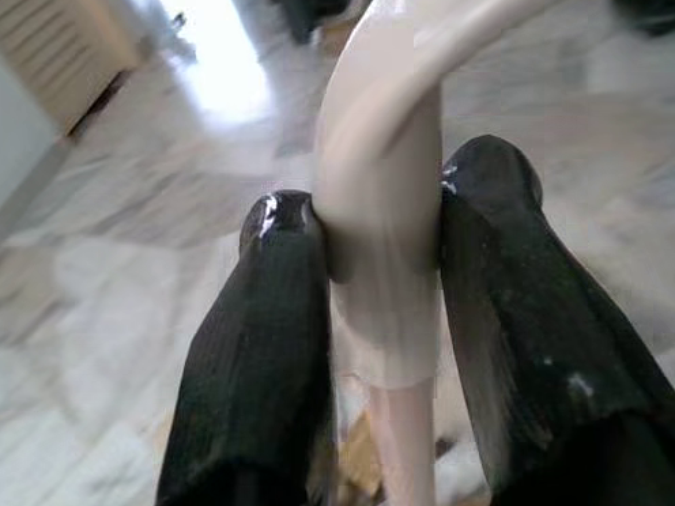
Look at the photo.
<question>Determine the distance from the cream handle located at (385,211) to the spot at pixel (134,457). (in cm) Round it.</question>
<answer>107</answer>
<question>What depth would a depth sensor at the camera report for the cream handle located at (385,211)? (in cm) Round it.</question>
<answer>8</answer>
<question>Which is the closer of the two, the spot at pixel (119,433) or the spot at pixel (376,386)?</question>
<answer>spot at pixel (376,386)</answer>
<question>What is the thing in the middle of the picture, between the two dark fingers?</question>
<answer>It is a smooth, cream-coloured object that looks like a curved plastic handle.</answer>
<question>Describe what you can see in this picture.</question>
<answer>Two black gripper fingers hold a smooth cream-coloured object above a shiny, marble-like floor, and the view is a little blurry.</answer>
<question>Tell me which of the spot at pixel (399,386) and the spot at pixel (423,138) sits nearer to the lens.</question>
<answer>spot at pixel (423,138)</answer>
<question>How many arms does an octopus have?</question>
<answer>An octopus has eight arms.</answer>
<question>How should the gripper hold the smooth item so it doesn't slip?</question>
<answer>Firmly, from both sides.</answer>
